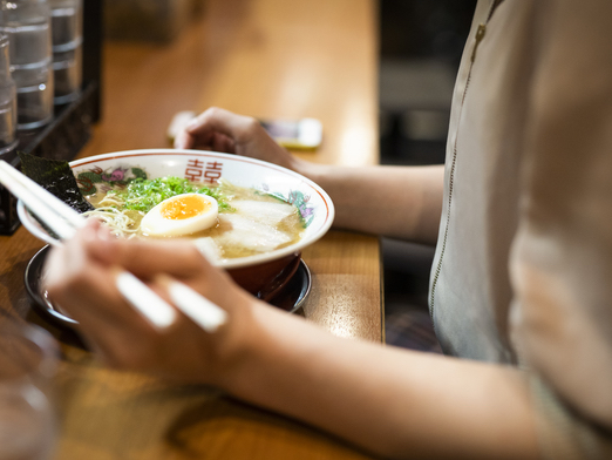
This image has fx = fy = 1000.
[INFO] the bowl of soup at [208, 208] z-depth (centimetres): 68.8
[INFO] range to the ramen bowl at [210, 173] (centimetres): 75.3
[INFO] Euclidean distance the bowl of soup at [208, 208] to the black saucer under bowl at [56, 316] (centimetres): 13.3
